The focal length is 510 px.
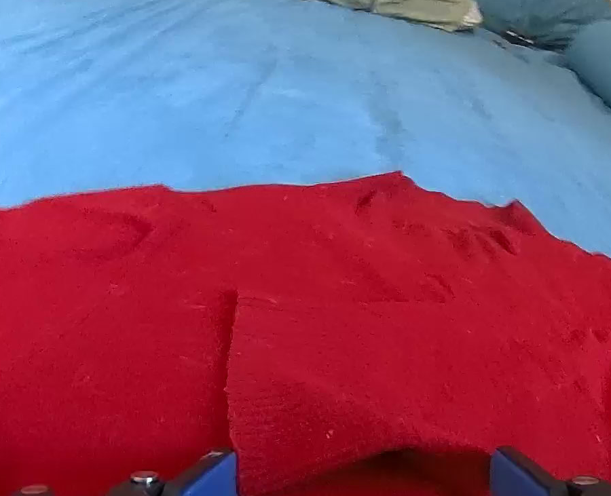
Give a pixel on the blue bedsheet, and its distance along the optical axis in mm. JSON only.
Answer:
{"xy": [233, 96], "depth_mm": 383}

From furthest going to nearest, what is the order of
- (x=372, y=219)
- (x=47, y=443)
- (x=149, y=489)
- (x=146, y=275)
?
(x=372, y=219) → (x=146, y=275) → (x=47, y=443) → (x=149, y=489)

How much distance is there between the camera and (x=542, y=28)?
3.671 feet

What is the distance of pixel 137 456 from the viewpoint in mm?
133

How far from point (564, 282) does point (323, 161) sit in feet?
0.533

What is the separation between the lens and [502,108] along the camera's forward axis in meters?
0.536

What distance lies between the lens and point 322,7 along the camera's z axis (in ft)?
2.836

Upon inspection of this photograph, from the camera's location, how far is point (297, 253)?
0.730 ft

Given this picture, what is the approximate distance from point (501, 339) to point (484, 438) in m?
0.055

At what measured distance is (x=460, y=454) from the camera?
13.9 centimetres

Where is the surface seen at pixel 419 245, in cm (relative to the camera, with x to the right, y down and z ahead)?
(5.7, -0.2, 25.0)

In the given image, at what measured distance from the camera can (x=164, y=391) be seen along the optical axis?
0.153 metres

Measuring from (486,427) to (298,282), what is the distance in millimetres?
94

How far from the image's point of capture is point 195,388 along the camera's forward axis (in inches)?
6.12

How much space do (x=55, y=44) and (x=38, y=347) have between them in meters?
0.414

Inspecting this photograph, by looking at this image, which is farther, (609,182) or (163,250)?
(609,182)

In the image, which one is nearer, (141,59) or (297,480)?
(297,480)

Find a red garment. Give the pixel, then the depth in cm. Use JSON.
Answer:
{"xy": [98, 334], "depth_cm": 16.6}

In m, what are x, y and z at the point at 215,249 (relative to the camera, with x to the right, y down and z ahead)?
(-0.039, 0.000, 0.216)
